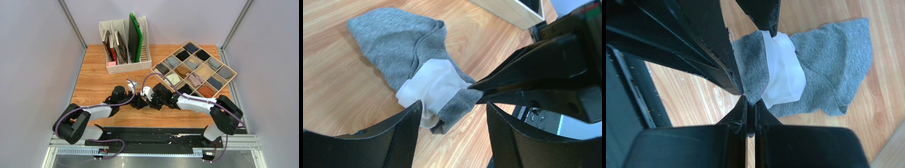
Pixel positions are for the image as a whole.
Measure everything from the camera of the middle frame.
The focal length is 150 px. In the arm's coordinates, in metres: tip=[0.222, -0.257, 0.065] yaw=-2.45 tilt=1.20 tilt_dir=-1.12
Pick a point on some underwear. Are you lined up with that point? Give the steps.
Underwear: pixel (394, 46)
Where the gripper would land if it went straight down: (453, 104)
Error right in the picture ≈ -0.055 m
Error up in the picture ≈ 0.068 m
Picture right, in the arm's axes = (cos(yaw), sin(yaw)) = (cos(-2.45), sin(-2.45)) = (-0.770, -0.638)
Picture up, in the arm's axes = (-sin(yaw), cos(yaw)) = (0.638, -0.770)
Move = error right × picture right + error up × picture up = -0.055 × (-0.770, -0.638) + 0.068 × (0.638, -0.770) = (0.086, -0.017) m
New position = tip + move = (0.222, -0.257) + (0.086, -0.017) = (0.308, -0.274) m
Length of the move = √(0.086² + (-0.017)²) = 0.088 m
Lined up (within 0.02 m)? 0.088 ≥ 0.02, so no
